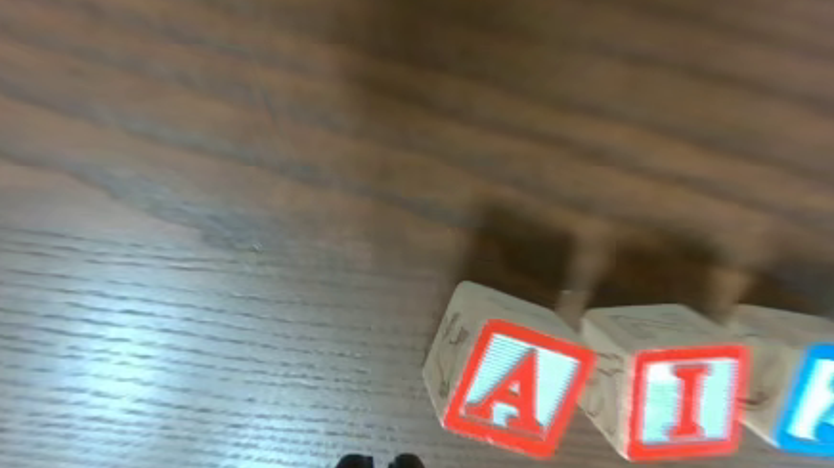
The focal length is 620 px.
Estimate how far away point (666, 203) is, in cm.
16.7
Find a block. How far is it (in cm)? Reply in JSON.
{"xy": [509, 363], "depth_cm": 14.2}
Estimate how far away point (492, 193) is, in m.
0.162
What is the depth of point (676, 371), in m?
0.145
